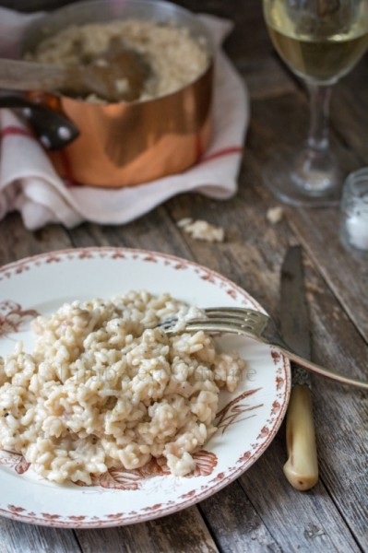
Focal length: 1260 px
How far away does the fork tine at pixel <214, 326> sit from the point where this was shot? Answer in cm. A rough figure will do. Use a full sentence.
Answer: The fork tine at pixel <214, 326> appears at a camera distance of 84 cm.
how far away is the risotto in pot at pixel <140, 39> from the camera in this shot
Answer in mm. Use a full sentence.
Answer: The z-distance from the camera to the risotto in pot at pixel <140, 39> is 1068 mm.
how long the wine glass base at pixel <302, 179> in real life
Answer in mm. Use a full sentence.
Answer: The longest measurement of the wine glass base at pixel <302, 179> is around 67 mm.
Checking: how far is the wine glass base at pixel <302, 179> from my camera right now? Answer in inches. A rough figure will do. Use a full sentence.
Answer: The estimated depth of the wine glass base at pixel <302, 179> from the camera is 41 in.
